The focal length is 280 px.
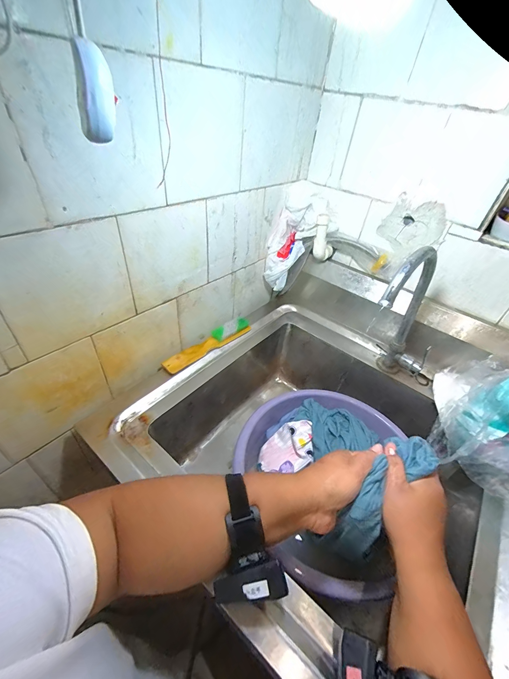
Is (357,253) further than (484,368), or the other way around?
(357,253)

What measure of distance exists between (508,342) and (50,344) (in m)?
0.745

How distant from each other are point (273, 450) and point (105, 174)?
50.8 cm

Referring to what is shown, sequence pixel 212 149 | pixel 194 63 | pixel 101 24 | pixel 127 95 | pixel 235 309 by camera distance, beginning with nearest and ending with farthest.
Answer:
pixel 101 24, pixel 127 95, pixel 194 63, pixel 212 149, pixel 235 309

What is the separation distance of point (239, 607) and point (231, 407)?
402 mm

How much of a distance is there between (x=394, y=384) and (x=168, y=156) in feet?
1.911

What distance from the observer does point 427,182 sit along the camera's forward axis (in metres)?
0.508

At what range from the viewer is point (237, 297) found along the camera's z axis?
0.642 m

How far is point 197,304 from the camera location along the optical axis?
0.547 m

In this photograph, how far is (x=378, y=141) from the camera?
531 mm

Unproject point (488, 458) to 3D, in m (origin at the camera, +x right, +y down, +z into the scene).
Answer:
(0.338, 0.172, 0.411)

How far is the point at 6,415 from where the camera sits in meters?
0.365

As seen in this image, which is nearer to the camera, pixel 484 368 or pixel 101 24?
pixel 101 24

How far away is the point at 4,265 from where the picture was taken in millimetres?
290

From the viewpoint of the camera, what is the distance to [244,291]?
2.143ft

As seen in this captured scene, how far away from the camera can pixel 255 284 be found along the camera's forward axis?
675 mm

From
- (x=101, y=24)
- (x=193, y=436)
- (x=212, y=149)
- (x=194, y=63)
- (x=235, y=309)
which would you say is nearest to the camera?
(x=101, y=24)

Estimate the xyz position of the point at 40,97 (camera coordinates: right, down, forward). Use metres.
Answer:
(-0.180, -0.204, 0.239)

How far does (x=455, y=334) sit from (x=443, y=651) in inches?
18.93

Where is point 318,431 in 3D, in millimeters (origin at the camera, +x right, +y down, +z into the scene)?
(115, 167, 515)

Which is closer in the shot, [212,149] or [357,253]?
[212,149]

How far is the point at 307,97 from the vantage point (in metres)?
0.528

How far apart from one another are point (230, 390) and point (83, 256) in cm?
39.8
